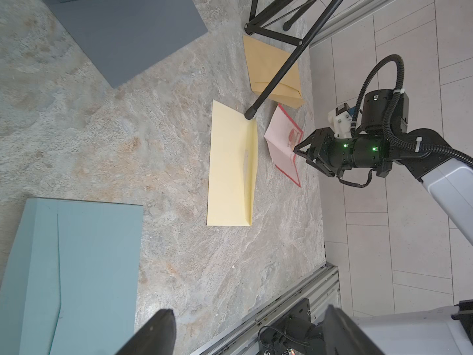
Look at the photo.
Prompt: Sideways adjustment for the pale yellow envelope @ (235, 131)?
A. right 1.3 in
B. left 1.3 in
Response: B

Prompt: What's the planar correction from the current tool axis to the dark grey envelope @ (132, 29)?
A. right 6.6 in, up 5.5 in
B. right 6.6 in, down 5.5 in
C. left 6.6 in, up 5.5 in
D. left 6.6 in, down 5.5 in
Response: C

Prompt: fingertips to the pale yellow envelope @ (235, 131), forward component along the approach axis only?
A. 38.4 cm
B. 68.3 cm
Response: A

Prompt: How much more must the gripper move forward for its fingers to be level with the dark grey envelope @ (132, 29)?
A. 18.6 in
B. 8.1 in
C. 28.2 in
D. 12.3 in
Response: D

